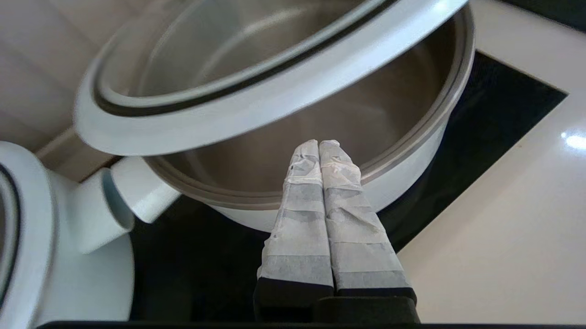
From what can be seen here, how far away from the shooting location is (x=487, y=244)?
0.866 feet

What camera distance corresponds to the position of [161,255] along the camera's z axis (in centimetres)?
33.2

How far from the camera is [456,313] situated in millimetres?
247

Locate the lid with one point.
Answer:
[256,105]

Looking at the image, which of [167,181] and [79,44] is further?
[79,44]

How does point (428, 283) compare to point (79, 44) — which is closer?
point (428, 283)

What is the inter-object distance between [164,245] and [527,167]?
0.38 m

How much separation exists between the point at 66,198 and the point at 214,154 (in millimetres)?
146

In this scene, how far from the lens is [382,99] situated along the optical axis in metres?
0.35

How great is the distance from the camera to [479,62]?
13.28 inches

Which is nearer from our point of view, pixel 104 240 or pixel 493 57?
pixel 104 240

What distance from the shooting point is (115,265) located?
0.30 metres

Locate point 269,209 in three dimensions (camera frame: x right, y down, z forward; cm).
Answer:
(-1.6, 2.9, 20.6)

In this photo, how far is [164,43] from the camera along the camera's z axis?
0.33 m

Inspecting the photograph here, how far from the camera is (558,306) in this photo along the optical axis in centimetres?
23.4

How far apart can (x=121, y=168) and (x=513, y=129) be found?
1.281ft

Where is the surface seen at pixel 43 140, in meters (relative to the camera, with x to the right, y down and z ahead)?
(-0.380, -0.042, 0.449)

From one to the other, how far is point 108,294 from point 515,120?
437 mm
